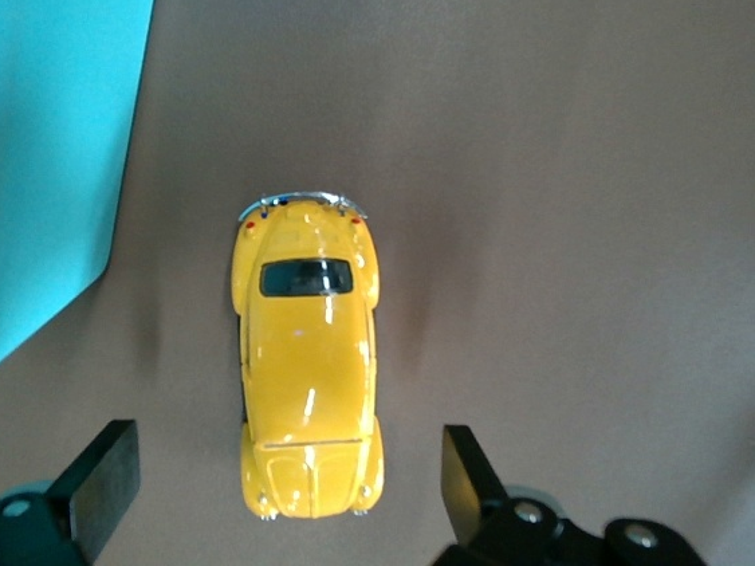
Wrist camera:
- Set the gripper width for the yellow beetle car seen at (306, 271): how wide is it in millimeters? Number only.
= 43
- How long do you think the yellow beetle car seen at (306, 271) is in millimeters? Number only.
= 110
